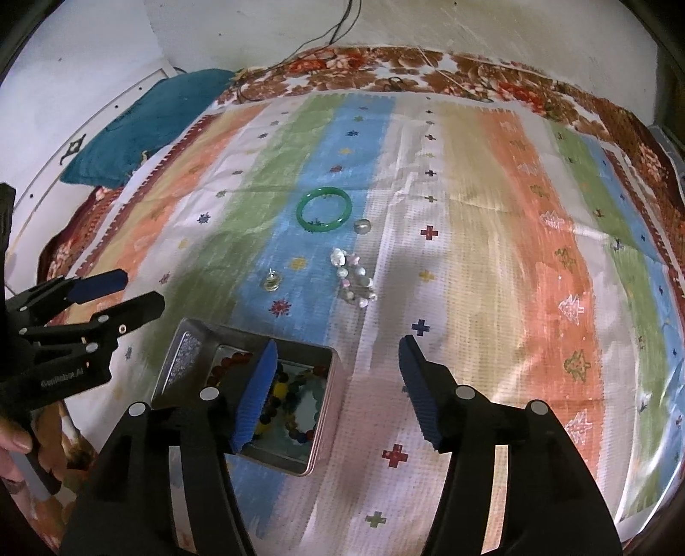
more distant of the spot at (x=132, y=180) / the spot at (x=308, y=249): The spot at (x=132, y=180)
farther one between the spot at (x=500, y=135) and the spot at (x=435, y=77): The spot at (x=435, y=77)
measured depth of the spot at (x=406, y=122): 43 cm
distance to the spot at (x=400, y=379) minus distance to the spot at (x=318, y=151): -21 cm
